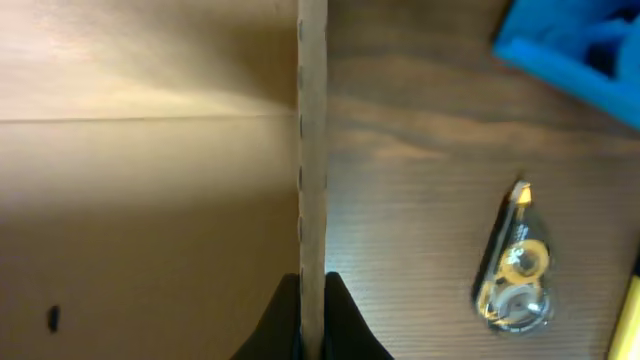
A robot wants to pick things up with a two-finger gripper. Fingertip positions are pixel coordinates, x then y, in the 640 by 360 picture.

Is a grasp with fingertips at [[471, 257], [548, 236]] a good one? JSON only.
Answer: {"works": true}

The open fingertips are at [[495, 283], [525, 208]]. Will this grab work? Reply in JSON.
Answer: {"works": false, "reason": "too_narrow"}

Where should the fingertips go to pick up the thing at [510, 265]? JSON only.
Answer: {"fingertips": [[456, 281], [555, 237]]}

